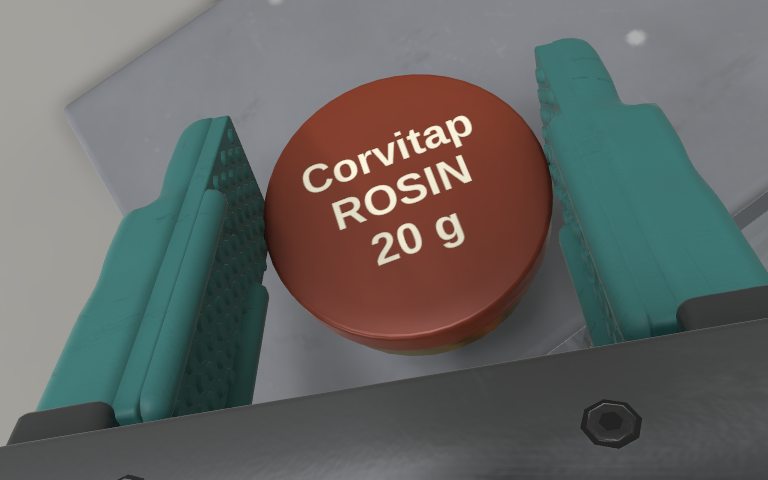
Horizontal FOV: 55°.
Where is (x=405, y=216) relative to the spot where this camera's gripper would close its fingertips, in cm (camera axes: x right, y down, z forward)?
(0.2, 1.6, -0.4)

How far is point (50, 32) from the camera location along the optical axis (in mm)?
224

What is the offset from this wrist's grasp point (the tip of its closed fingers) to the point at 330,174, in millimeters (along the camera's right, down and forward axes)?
(-13, 7, 4)

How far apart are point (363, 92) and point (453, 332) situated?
0.06 metres

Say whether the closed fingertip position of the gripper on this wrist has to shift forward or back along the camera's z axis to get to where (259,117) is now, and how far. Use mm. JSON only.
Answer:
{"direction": "forward", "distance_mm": 76}

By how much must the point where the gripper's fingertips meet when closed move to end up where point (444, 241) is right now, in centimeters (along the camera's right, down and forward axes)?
(1.0, 2.1, -0.7)

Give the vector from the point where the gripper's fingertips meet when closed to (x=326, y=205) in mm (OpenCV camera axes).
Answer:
(-14, 13, 1)

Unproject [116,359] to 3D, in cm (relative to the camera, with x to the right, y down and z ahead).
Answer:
(-3.5, 1.5, 9.5)

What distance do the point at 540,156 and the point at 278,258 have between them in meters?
0.06

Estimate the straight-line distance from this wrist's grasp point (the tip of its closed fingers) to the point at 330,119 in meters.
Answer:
0.02

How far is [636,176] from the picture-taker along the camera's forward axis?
0.10 meters

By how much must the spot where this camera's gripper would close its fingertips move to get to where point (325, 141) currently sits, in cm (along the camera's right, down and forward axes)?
(-1.4, -0.1, 0.7)

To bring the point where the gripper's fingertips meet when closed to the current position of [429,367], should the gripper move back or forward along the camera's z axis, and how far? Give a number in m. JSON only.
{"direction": "forward", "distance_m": 0.037}

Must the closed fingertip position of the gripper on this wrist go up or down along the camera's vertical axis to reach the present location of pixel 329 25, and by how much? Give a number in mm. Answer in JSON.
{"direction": "up", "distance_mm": 48}

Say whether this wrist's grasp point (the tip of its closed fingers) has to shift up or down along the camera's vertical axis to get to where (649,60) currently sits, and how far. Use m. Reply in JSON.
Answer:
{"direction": "up", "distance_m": 0.030}

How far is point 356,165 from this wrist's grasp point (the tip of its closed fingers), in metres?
0.009

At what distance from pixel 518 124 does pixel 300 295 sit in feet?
0.18

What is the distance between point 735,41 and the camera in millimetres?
206

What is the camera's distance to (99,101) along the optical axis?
24.3 centimetres

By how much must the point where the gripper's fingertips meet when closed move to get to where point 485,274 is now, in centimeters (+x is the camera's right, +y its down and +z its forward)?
(1.7, 2.7, -1.2)
